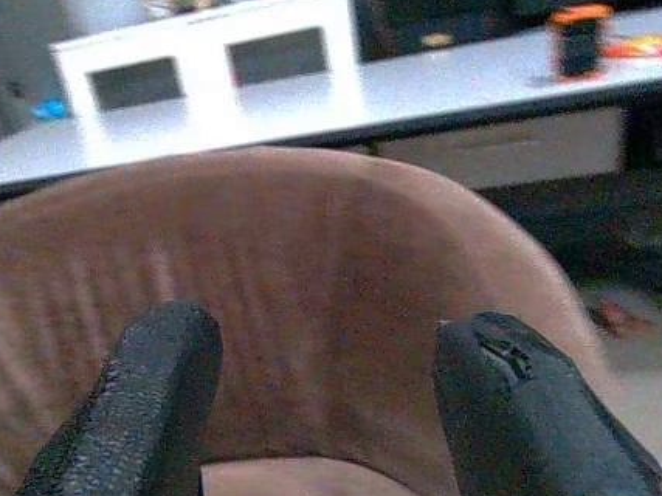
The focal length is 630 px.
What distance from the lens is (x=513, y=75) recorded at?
1023 mm

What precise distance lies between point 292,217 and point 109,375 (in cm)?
68.3

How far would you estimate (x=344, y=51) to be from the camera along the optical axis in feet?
4.749

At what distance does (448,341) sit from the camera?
0.092 meters

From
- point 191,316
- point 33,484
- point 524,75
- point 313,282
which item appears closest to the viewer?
point 33,484

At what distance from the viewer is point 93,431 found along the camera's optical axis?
0.062 m

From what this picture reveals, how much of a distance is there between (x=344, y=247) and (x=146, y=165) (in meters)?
0.314

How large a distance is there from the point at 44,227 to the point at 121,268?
0.386ft

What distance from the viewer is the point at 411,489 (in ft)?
2.266

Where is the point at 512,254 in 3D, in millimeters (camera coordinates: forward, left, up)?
(619, -172, -7)

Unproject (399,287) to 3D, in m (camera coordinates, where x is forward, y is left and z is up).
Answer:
(0.661, -0.070, -0.042)

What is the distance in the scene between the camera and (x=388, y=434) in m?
0.686

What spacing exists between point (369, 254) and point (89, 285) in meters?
0.346

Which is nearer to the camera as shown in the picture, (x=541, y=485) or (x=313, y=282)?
(x=541, y=485)

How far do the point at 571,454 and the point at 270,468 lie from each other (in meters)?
0.749

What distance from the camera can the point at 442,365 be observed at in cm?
9.4

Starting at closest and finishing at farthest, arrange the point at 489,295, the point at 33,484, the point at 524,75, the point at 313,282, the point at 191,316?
the point at 33,484, the point at 191,316, the point at 489,295, the point at 313,282, the point at 524,75

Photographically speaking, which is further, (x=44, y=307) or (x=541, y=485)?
(x=44, y=307)

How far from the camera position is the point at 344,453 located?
75.4 centimetres

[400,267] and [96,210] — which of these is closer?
[400,267]

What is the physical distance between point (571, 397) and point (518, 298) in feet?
1.750

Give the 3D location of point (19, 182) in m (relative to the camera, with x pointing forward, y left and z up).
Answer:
(0.935, 0.477, 0.102)

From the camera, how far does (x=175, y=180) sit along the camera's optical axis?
80.4cm
